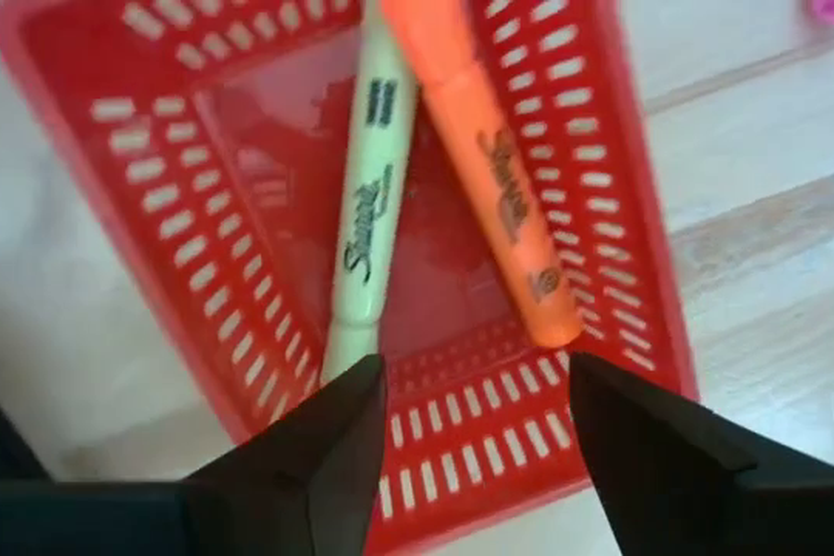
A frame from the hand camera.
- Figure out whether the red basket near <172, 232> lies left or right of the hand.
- Left.
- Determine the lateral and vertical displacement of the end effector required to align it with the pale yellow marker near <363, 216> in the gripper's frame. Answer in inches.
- 1.1 in to the left, 0.9 in up.
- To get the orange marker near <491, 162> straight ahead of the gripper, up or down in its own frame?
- Up.
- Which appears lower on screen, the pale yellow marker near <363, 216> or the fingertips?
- The fingertips.
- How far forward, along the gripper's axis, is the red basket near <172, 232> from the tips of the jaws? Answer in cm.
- 3.7 cm.
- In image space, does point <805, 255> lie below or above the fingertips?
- Above.
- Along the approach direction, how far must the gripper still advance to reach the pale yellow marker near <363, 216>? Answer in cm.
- 5.4 cm.
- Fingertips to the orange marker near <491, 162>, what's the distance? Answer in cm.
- 6.0 cm.
